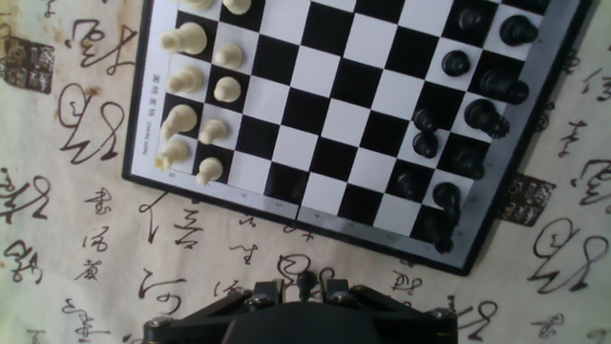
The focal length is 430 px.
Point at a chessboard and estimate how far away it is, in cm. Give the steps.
Pixel: (334, 114)
Opposite edges: (134, 88), (529, 138)
Span in the image = √((529 − 134)² + (138 − 88)²) = 398 px
True span ≈ 22.1 cm
Distance from the camera = focal length × true span / span in the image = 430 × 22.1 / 398 = 23.9 cm
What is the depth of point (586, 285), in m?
0.271
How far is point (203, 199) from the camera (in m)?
0.265
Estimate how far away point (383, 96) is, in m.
0.233
